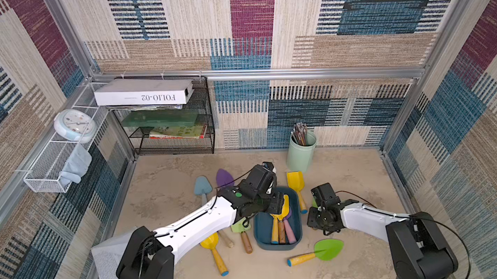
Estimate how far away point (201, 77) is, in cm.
93.9
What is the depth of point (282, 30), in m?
0.854
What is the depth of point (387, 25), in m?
0.853
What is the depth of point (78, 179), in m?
0.678
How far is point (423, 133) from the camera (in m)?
1.005
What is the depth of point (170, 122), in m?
0.954
